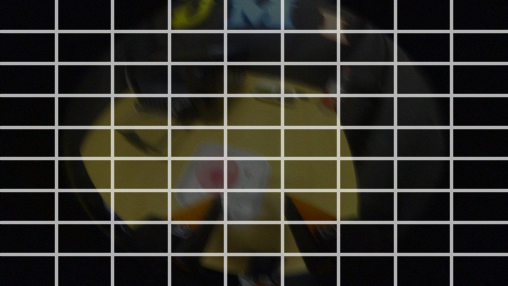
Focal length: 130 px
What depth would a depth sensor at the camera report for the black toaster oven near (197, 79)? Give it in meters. 0.191
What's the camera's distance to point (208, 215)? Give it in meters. 0.090
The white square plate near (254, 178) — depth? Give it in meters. 0.224
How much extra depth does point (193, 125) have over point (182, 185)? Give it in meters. 0.119
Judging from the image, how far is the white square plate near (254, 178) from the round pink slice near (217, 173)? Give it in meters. 0.068
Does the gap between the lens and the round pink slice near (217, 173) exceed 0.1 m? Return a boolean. True
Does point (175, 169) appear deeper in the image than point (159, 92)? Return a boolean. False
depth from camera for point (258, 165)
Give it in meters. 0.243
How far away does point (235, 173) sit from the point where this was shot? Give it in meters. 0.225
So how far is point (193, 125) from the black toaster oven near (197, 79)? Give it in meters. 0.153
